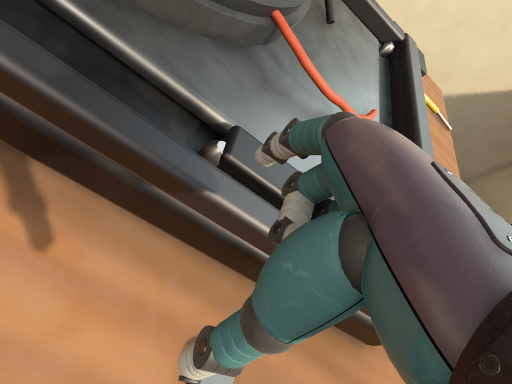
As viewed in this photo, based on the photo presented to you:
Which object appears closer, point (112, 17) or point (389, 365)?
point (112, 17)

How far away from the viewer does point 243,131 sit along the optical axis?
29.1 cm

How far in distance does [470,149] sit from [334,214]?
315.7 cm

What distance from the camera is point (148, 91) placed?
0.286m

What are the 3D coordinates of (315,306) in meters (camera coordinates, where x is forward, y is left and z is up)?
(0.101, -0.017, -0.032)

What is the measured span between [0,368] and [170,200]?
14.0 cm

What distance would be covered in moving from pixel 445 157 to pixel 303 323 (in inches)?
34.59

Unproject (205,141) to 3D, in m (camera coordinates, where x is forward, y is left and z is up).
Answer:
(0.303, 0.043, 0.043)

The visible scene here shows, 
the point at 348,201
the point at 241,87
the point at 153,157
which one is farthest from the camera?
the point at 241,87

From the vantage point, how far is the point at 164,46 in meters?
0.288

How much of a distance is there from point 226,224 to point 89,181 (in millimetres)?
104

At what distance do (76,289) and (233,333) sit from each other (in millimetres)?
165

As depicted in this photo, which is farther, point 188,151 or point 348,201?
point 188,151

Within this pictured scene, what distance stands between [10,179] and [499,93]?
2.875 metres

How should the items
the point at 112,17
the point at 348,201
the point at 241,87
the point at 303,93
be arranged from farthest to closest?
the point at 303,93, the point at 241,87, the point at 112,17, the point at 348,201

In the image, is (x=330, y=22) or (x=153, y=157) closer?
(x=153, y=157)

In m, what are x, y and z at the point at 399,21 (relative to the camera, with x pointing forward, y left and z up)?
(2.182, -0.874, 1.038)

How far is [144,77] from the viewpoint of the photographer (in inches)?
11.13

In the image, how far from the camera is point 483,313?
0.220 ft

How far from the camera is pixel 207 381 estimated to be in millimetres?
263

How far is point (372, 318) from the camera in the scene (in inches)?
3.40

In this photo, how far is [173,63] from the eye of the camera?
28.7 centimetres

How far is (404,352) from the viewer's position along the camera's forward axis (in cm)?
7.6
